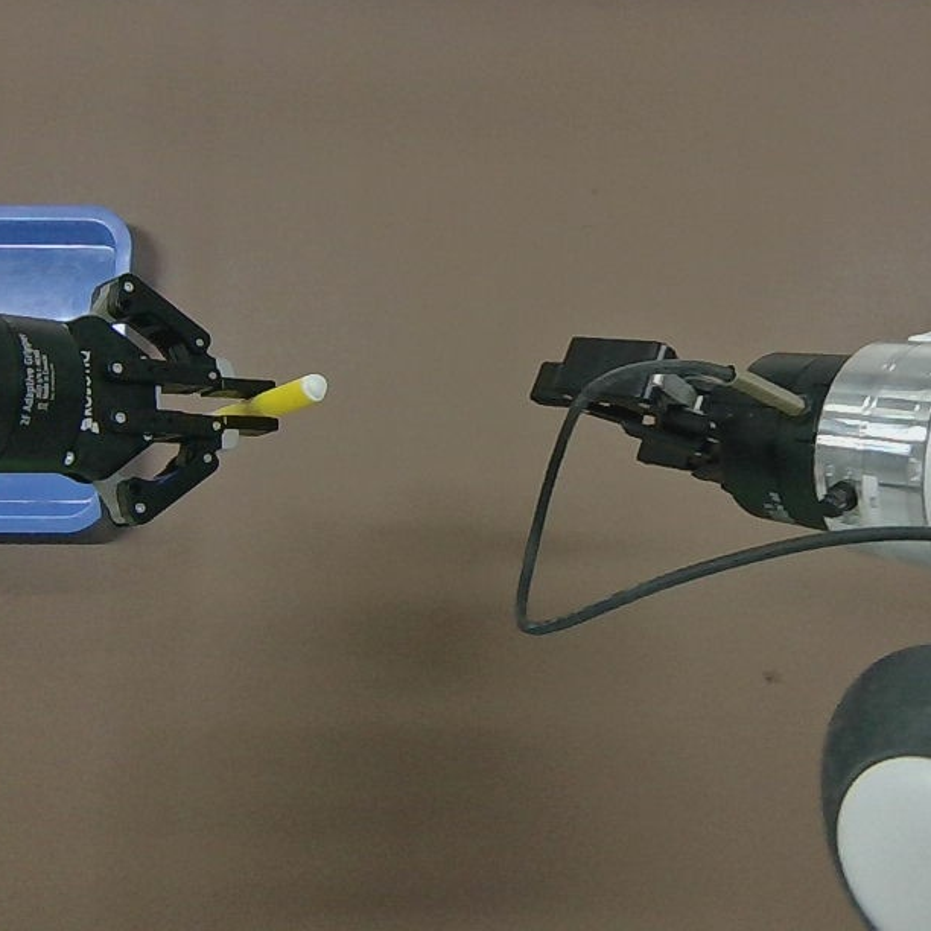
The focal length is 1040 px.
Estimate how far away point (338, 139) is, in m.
0.919
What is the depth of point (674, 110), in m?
0.925
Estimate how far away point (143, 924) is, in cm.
81.5
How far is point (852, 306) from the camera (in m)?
0.894
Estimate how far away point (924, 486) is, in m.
0.370
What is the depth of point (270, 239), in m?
0.897
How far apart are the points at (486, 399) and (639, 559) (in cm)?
18.6
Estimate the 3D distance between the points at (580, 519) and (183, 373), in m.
0.390
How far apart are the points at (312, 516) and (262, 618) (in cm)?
9.1
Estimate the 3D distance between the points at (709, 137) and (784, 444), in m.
0.554
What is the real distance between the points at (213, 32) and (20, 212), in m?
0.227
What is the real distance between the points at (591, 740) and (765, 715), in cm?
14.4
